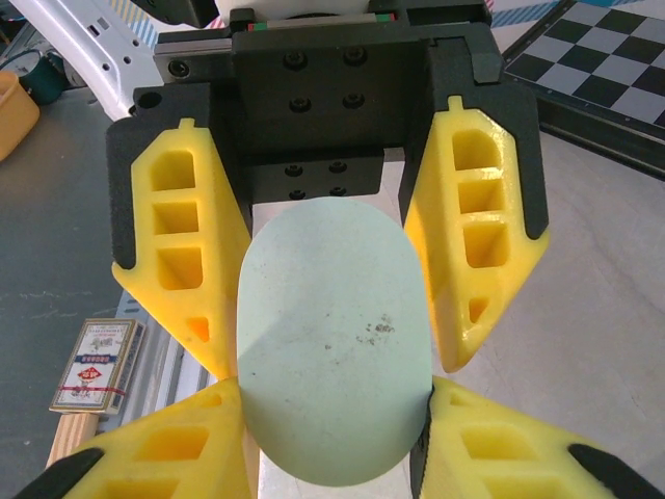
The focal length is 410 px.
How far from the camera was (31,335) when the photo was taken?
438 mm

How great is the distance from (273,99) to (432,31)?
4.9 cm

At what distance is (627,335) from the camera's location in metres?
0.33

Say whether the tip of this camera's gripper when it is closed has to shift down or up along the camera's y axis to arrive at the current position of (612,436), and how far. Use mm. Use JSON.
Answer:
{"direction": "down", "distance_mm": 99}

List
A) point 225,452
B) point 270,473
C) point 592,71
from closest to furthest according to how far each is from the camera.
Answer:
1. point 225,452
2. point 270,473
3. point 592,71

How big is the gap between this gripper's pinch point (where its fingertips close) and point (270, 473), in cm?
27.4

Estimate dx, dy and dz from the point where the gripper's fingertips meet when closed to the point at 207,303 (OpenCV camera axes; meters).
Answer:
(-0.031, -0.022, 0.007)

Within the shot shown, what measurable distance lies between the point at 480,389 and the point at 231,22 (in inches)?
12.32

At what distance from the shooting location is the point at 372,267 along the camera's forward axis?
0.09 metres

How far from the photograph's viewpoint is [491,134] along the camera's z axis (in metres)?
0.10

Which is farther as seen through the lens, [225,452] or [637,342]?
[637,342]

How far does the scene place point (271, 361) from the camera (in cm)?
8.2

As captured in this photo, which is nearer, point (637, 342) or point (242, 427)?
point (242, 427)

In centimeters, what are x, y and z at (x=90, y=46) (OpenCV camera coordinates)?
(-18.2, -15.7, 31.0)

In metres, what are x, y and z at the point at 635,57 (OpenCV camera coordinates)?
(0.330, -0.207, 0.434)

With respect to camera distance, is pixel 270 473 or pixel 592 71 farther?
pixel 592 71

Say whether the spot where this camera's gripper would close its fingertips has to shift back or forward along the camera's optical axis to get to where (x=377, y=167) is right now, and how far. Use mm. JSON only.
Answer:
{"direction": "forward", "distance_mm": 57}

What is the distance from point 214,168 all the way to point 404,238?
0.174ft

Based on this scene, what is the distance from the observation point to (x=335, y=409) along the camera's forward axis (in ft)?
0.26

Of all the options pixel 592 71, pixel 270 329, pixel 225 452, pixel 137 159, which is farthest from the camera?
pixel 592 71

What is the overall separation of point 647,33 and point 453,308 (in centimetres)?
54.1

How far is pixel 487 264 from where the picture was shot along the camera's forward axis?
10.7 centimetres

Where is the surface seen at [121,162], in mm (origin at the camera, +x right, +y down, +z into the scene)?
(-53, -23, 104)

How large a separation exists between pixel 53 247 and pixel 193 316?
1.666 ft

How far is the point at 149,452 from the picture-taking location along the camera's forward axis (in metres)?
0.07

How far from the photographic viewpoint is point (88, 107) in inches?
26.07

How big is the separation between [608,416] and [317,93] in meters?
0.33
